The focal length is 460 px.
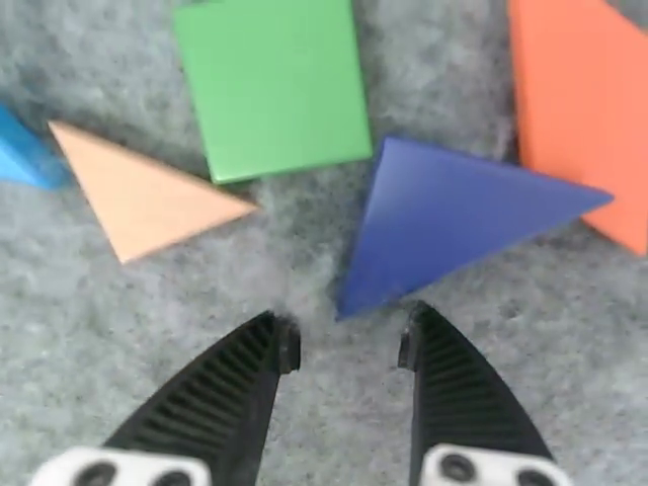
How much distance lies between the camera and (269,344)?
108 millimetres

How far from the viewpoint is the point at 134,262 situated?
0.386 ft

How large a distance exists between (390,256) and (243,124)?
0.045m

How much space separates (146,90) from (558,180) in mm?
91

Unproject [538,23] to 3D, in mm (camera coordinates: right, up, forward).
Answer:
(41, 44, 91)

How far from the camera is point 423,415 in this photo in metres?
0.087

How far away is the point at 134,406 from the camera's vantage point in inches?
5.24

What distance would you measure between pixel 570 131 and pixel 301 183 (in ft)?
0.198

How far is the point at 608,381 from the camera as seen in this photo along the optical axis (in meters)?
0.130

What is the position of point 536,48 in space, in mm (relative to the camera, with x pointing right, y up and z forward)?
(41, 39, 92)

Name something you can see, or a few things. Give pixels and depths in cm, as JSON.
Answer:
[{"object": "light blue triangle", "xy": [20, 152], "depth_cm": 9.9}, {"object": "tan triangle", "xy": [143, 197], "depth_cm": 10.5}, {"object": "dark blue triangle", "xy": [446, 217], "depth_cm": 10.2}, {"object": "green square", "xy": [274, 85], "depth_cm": 9.5}]

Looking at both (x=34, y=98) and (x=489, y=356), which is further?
(x=489, y=356)

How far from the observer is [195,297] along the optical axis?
121 mm

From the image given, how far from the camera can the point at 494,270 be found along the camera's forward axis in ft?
0.388

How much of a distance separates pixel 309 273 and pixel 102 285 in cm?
5.4

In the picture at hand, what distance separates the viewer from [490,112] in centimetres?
10.5

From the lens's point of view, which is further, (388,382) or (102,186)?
(388,382)
